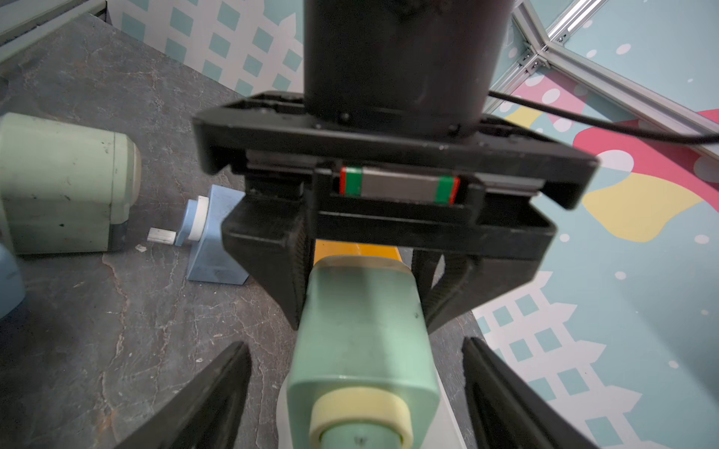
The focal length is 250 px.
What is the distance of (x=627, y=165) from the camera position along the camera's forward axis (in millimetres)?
422

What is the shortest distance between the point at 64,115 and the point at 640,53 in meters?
0.844

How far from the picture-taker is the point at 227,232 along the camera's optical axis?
0.072 metres

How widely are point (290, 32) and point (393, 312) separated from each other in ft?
1.735

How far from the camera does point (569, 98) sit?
1.686 ft

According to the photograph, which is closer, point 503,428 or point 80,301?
point 503,428

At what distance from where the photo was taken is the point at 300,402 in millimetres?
78

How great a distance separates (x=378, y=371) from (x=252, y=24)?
55.0 cm

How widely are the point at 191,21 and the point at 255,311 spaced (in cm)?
46.9

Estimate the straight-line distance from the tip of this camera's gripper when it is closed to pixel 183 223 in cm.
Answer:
17.5

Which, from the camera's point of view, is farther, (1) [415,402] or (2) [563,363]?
(2) [563,363]

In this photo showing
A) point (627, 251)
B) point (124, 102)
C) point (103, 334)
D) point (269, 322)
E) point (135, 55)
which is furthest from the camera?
point (627, 251)

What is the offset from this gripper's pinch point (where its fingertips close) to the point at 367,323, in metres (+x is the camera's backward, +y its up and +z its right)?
(0.005, 0.015, 0.004)

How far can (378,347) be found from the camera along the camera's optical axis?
8.5 cm

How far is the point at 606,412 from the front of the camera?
370 mm

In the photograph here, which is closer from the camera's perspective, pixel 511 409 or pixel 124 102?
pixel 511 409

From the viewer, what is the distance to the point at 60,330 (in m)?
0.168

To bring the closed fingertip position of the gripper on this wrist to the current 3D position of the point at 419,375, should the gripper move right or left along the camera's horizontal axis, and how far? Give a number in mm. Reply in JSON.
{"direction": "right", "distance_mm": 20}

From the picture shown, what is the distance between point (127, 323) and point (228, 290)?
0.076 m

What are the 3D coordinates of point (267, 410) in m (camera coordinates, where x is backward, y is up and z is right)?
(-0.212, -0.152, -0.073)

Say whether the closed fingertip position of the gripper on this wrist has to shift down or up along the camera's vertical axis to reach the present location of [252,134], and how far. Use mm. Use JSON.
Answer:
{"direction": "up", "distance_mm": 69}

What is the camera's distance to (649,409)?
341 mm

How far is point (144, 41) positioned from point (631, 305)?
88.1 centimetres

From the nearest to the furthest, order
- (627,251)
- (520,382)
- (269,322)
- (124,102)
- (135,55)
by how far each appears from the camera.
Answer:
(520,382) < (269,322) < (124,102) < (135,55) < (627,251)

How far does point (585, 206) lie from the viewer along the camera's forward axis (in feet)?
1.474

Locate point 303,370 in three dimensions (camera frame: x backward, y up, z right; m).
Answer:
(-0.077, -0.044, -0.015)

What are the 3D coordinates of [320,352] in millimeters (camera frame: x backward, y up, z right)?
(-81, -40, -11)
